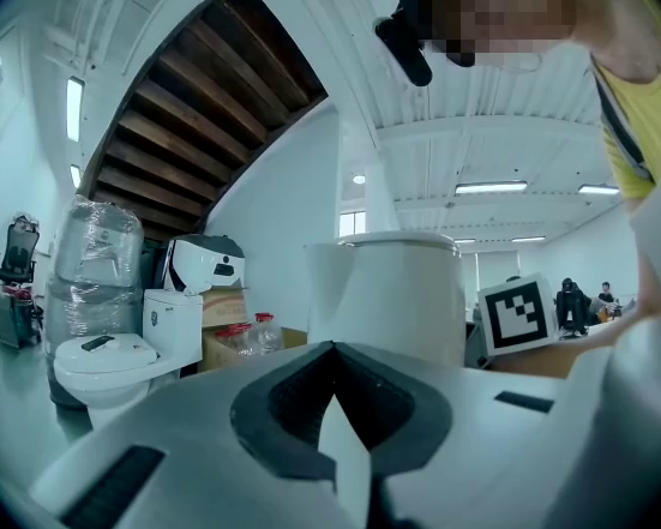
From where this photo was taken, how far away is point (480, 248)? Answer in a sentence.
Point (480, 248) is at a depth of 15 ft.
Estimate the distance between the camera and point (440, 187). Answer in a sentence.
Along the camera's viewing axis, point (440, 187) is 9 ft out.
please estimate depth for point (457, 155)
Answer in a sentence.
The z-distance from the camera to point (457, 155) is 6 ft.
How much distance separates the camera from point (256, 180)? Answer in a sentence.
As far as I can tell, point (256, 180) is 6 ft from the camera.
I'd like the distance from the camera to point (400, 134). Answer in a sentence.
Point (400, 134) lies at roughly 6 ft from the camera.
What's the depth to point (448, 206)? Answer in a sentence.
The distance from the camera to point (448, 206) is 10 ft.
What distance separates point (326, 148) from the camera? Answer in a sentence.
The estimated depth of point (326, 148) from the camera is 5 ft.
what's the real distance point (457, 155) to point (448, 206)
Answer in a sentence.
Measured point to point, point (457, 155) and point (448, 206) are 4 ft apart.
